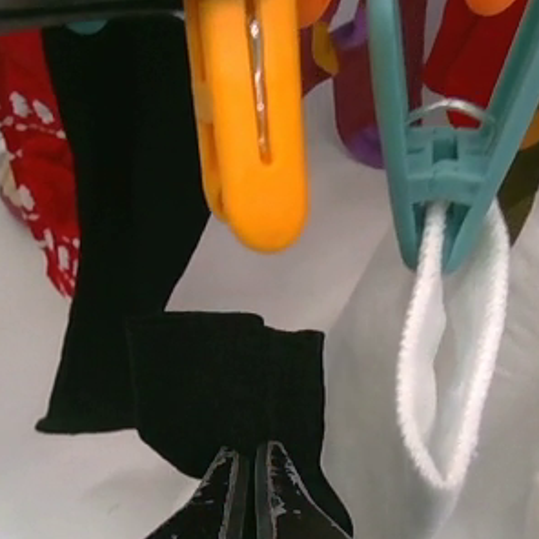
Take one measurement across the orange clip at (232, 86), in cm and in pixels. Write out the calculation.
Real span ≈ 1.8 cm
Endpoints: (192, 88), (301, 85)
Span in the image = √((301 − 192)² + (88 − 85)²) = 109 px
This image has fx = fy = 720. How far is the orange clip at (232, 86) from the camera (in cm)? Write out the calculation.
Distance = focal length × real span / span in the image = 720 × 1.8 / 109 = 11.9 cm
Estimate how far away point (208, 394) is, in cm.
15.2
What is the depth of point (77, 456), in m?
0.441
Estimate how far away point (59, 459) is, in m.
0.438
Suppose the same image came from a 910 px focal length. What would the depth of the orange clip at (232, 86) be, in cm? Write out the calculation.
Distance = focal length × real span / span in the image = 910 × 1.8 / 109 = 15.0 cm
